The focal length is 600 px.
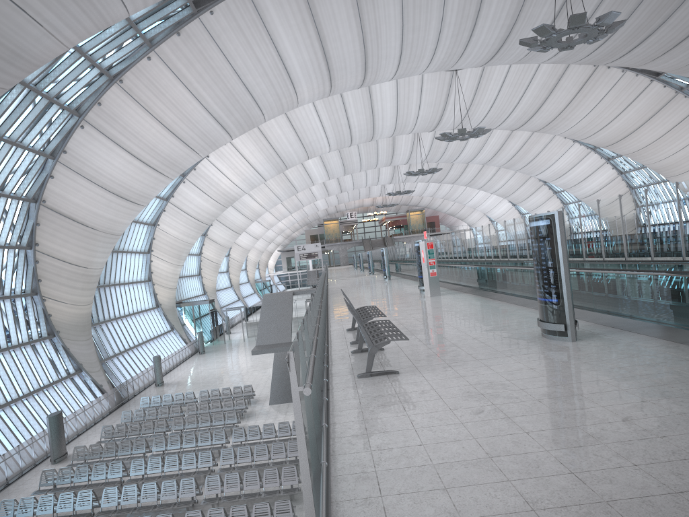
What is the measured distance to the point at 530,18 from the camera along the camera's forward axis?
97.1ft

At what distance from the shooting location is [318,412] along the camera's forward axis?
16.9 ft

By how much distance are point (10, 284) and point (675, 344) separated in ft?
89.0

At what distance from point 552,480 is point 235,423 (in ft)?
72.6

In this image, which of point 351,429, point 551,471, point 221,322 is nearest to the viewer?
point 551,471

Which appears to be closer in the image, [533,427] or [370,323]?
[533,427]

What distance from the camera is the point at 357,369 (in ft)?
26.9

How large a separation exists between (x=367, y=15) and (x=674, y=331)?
23.3 m

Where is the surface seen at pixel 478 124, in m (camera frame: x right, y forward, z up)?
(11.61, 51.62, 11.55)

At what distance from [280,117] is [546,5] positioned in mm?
21138

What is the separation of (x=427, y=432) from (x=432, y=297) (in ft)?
46.5

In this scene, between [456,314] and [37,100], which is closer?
[456,314]

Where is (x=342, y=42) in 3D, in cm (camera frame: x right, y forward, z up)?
(-8, 2861, 1034)

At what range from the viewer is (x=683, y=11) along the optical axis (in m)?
29.4

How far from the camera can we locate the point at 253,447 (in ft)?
71.8

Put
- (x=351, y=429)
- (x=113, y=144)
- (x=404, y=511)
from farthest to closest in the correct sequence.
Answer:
(x=113, y=144), (x=351, y=429), (x=404, y=511)

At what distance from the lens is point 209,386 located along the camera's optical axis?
114ft

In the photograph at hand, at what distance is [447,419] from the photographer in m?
5.36

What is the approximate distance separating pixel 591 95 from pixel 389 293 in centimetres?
3201

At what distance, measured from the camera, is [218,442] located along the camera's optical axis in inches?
838

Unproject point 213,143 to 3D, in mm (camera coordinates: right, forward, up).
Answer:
(-7139, 32550, 6258)

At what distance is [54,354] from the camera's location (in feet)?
97.0

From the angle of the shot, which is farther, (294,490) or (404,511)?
(294,490)
